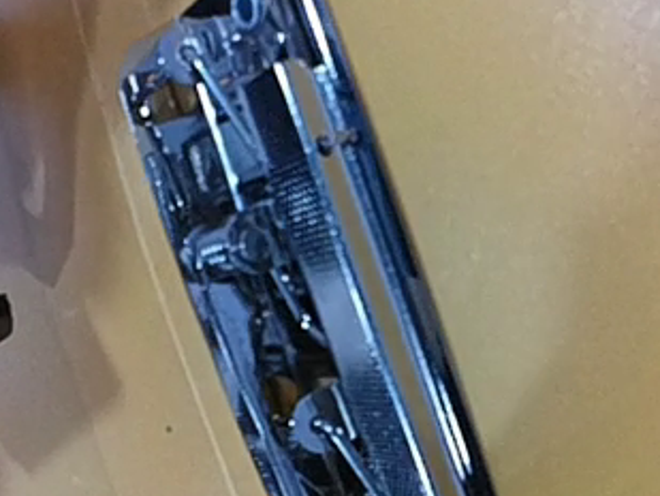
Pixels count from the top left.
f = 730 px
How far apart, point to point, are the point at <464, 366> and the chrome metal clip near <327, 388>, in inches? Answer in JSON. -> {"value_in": 0.7}
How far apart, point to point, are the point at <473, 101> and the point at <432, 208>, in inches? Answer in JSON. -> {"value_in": 0.5}
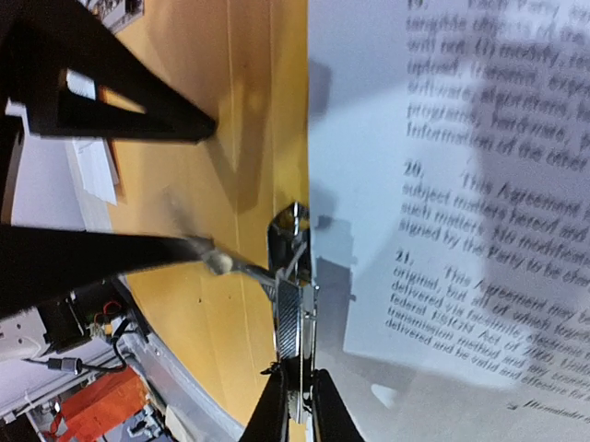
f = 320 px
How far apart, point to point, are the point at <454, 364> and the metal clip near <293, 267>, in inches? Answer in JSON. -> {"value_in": 2.1}
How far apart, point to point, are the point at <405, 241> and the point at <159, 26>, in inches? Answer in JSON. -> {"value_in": 5.4}
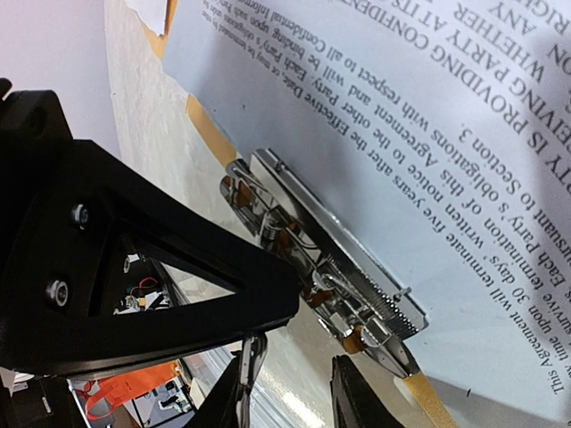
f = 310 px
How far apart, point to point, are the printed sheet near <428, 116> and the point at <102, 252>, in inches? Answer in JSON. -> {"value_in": 3.6}
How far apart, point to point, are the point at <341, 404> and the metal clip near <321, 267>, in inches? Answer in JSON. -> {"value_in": 1.7}
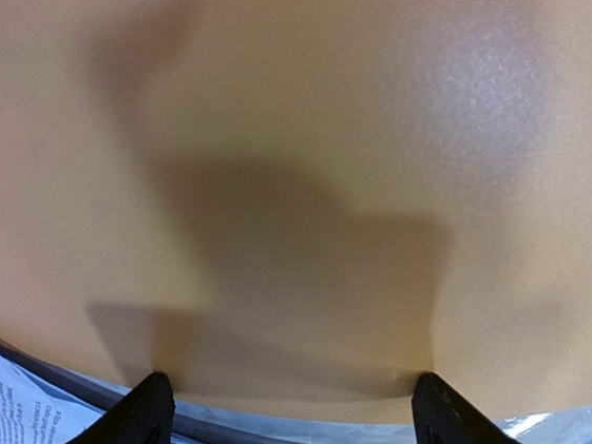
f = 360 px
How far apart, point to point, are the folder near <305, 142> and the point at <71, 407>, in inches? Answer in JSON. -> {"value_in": 4.8}
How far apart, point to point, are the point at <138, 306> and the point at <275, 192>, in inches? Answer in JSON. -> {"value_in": 1.7}
